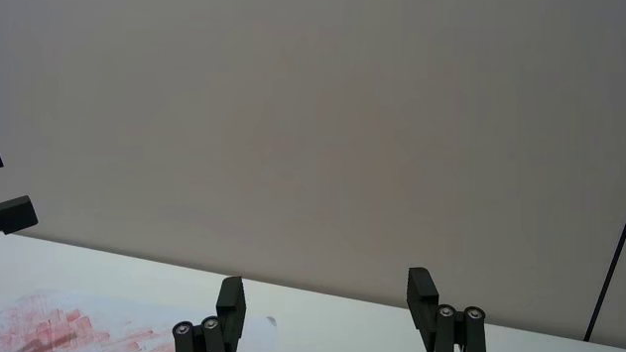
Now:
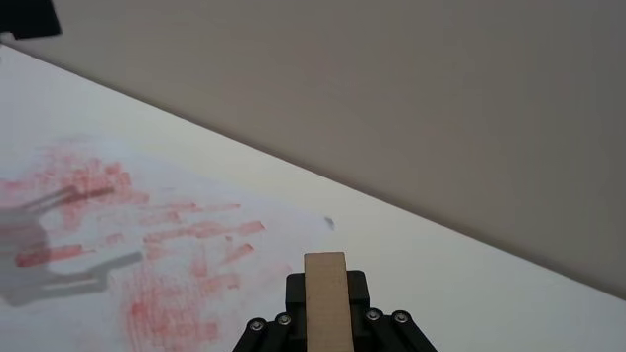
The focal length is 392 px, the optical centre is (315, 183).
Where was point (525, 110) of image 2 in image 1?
[394, 201]
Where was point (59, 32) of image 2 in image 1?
[36, 222]
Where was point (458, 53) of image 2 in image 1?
[337, 170]
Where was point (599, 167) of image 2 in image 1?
[457, 231]
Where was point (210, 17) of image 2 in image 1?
[147, 172]
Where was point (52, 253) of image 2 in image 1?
out of view
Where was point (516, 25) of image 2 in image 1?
[368, 146]
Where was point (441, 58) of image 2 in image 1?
[327, 175]
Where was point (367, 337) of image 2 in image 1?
moved
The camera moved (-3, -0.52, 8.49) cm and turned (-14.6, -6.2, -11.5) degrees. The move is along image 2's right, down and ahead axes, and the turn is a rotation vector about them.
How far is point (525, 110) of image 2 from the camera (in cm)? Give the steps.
Same point in image 1: (394, 201)
Lens distortion: small
Without the rotation = (394, 201) rotated by (14.6, 6.2, 11.5) degrees = (446, 120)
Disparity in x = 446 - 525 = -79 px
Pixels from centre = 446 - 315 = 131 px
Depth = (focal length * move right - pixels from centre * move ahead) / disparity = (392 * (-3) - 131 * 8.49) / (-79) = (-1176 - 1112.19) / (-79) = -2288.19 / (-79) = 29.0 cm
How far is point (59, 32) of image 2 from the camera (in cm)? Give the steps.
Same point in image 1: (36, 222)
Lens distortion: small
Without the rotation = (36, 222) rotated by (14.6, 6.2, 11.5) degrees = (97, 73)
Disparity in y = 73 - 32 = 41 px
Pixels from centre = 73 - 183 = -110 px
Depth = (focal length * move down - pixels from centre * move ahead) / disparity = (392 * (-0.52) - (-110) * 8.49) / 41 = (-203.84 - (-933.9)) / 41 = 730.06 / 41 = 17.8 cm
